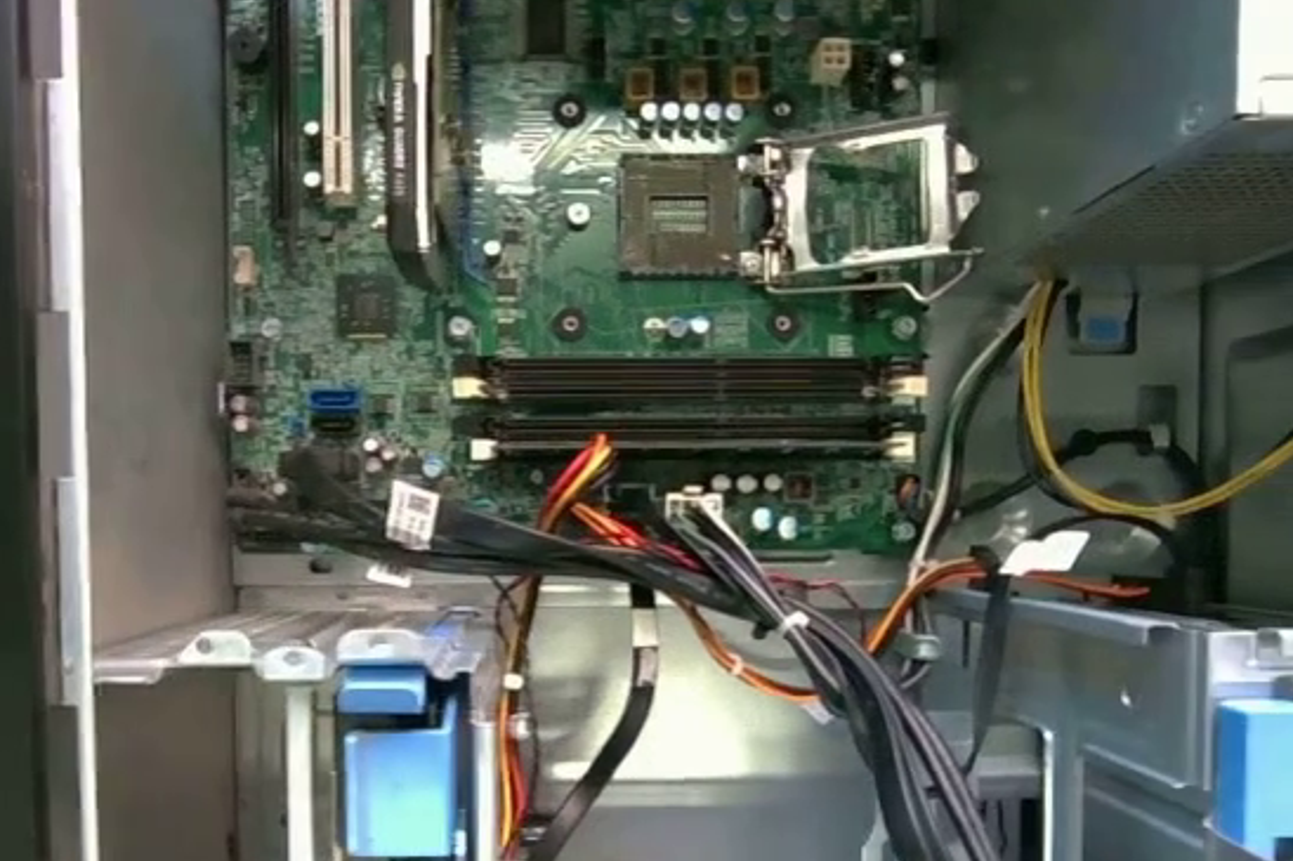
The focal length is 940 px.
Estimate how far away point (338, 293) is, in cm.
32.6
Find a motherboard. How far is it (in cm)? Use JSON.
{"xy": [548, 213], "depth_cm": 32.7}
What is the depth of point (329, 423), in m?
0.321
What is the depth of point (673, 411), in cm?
32.6
